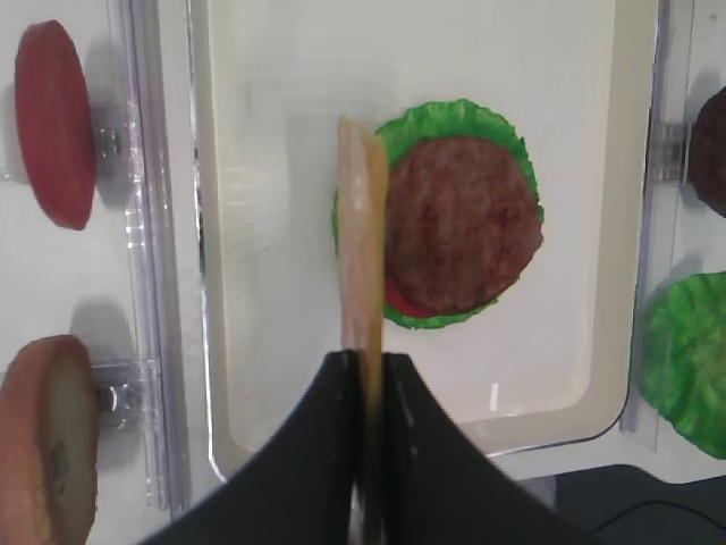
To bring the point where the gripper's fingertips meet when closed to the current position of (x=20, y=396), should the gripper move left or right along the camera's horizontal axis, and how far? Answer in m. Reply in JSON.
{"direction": "left", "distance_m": 0.125}

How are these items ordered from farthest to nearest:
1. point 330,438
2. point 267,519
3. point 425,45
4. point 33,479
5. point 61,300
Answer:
point 425,45, point 61,300, point 33,479, point 330,438, point 267,519

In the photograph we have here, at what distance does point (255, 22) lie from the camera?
282 mm

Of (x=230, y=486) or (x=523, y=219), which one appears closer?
(x=230, y=486)

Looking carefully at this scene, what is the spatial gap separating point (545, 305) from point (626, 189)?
8.5 cm

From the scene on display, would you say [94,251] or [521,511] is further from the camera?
[94,251]

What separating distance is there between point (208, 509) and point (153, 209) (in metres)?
0.24

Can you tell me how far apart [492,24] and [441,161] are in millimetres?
99

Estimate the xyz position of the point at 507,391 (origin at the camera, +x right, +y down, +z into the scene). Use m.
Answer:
(0.090, 0.090, 0.350)

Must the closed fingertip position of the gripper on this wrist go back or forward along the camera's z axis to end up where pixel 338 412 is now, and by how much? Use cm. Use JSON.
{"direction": "back", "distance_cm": 3.1}

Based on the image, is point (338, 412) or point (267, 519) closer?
point (267, 519)

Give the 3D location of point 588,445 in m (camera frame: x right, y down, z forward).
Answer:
(0.145, 0.128, 0.363)

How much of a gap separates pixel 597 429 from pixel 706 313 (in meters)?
0.10

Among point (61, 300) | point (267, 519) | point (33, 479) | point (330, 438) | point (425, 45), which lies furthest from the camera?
point (425, 45)

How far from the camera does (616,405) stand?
1.141ft

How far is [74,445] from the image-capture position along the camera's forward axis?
232 mm

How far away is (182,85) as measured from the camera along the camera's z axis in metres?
0.28

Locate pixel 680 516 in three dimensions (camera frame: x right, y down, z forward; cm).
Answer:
(23.6, 20.1, 41.9)

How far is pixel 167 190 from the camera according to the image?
27.9 centimetres

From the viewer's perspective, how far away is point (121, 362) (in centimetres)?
29.0

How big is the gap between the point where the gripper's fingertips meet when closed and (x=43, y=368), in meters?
0.16

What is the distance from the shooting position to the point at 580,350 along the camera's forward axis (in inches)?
14.14

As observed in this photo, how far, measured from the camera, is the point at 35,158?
7.74 inches

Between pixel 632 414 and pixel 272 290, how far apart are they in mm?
252

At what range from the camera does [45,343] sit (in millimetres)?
230

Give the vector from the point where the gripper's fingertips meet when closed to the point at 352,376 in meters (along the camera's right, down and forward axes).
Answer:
(-0.003, -0.004, -0.017)

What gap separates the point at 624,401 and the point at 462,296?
14.6 centimetres
